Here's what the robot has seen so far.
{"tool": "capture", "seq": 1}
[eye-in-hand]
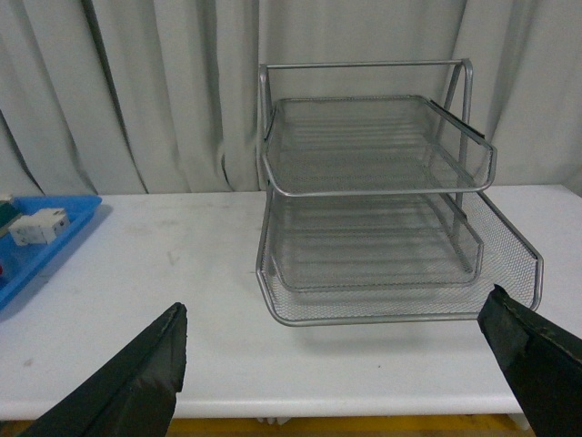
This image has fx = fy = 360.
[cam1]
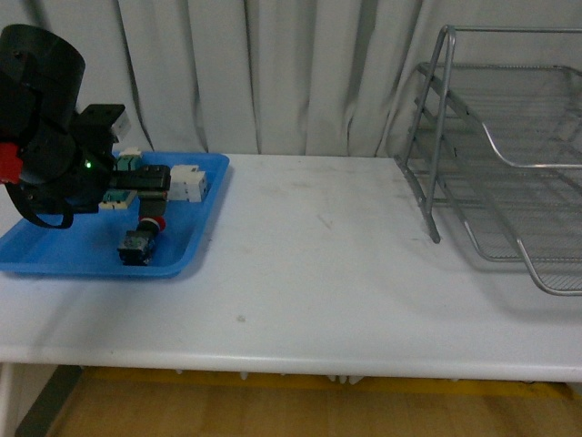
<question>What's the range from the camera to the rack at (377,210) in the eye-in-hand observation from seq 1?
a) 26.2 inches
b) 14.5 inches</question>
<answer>a</answer>
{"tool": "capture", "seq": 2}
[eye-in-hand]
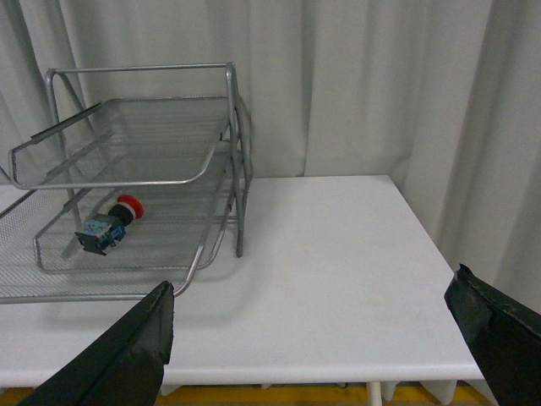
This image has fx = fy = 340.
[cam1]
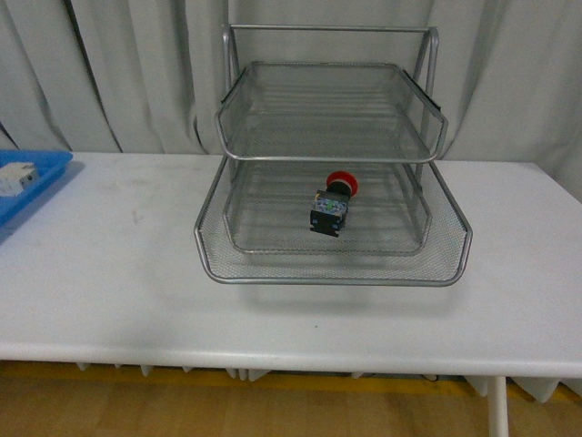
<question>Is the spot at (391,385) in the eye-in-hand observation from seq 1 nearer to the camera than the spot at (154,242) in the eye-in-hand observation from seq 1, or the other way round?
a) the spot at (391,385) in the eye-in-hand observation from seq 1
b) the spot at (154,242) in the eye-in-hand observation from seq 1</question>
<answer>a</answer>
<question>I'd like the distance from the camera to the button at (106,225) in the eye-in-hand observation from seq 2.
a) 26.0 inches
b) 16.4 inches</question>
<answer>b</answer>
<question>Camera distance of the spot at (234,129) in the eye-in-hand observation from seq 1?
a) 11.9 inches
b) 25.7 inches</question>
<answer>b</answer>
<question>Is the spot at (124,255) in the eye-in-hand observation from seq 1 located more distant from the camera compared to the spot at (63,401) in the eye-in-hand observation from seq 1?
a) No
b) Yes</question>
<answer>b</answer>
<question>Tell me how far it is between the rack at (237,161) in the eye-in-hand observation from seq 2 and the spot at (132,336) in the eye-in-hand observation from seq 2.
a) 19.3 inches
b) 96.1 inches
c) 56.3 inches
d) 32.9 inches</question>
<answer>a</answer>
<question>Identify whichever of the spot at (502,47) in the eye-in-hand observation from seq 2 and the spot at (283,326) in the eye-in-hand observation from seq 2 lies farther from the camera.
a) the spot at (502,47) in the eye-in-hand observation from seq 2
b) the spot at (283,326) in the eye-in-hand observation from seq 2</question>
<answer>a</answer>
